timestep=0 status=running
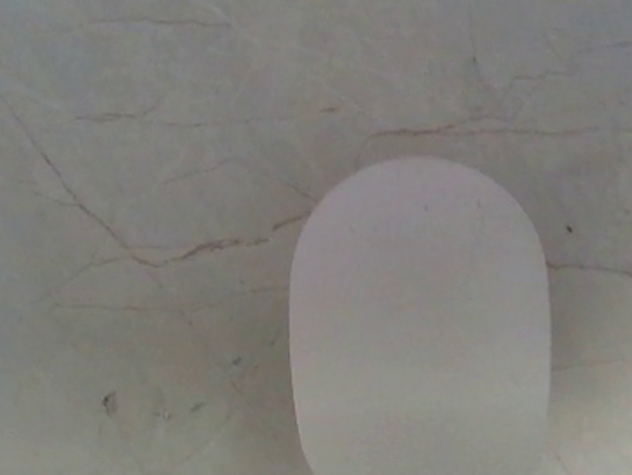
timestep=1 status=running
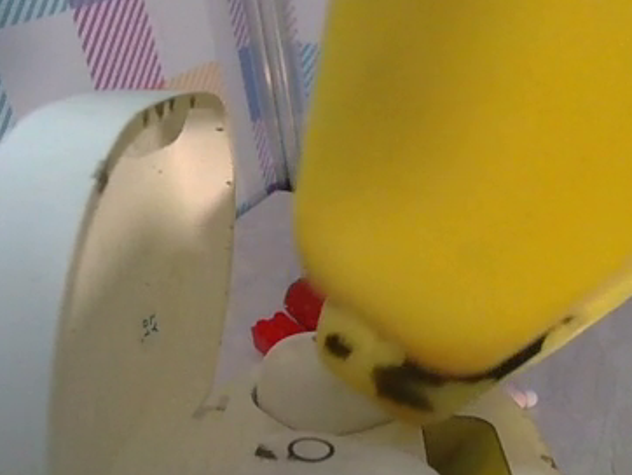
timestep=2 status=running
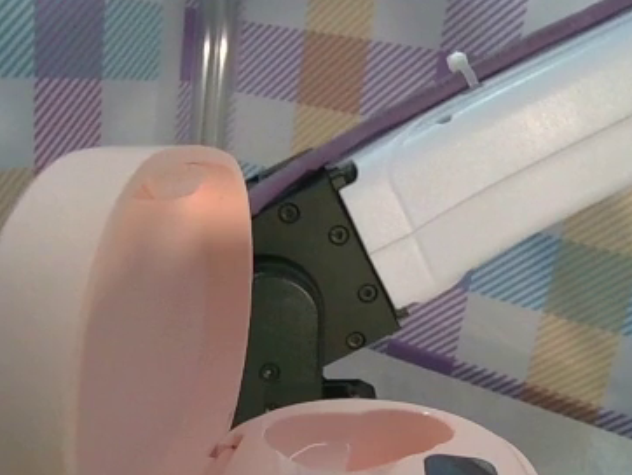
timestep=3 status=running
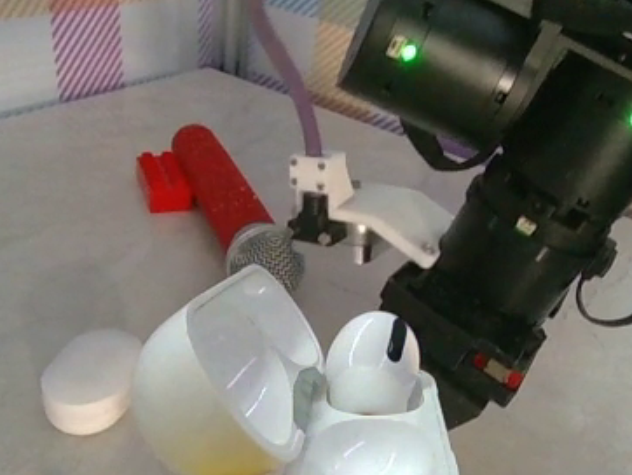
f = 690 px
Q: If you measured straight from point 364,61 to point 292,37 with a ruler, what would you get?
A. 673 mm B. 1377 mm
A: A
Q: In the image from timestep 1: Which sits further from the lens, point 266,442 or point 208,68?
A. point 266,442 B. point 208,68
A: B
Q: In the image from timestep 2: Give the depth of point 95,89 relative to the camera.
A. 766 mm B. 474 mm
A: A
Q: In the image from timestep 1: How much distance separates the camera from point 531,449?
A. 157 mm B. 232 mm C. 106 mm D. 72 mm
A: D
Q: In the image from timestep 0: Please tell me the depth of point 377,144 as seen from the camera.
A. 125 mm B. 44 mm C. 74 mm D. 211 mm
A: A
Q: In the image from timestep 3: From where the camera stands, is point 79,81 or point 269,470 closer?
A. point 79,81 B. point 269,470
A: B
